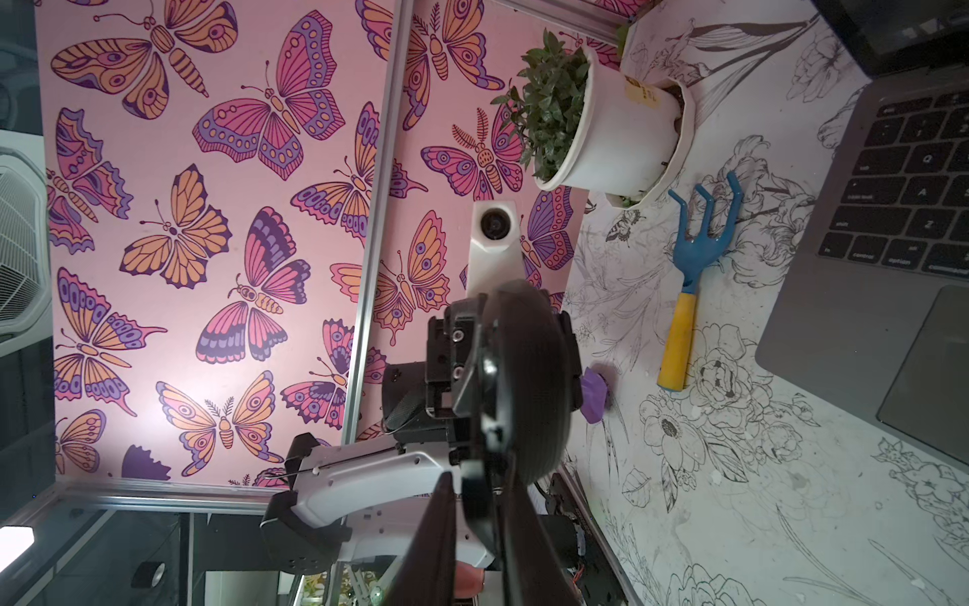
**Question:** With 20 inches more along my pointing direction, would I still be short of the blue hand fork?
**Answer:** No

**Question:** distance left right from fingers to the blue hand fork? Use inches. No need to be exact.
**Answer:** To line the gripper up with the blue hand fork, it needs to move 10 inches right.

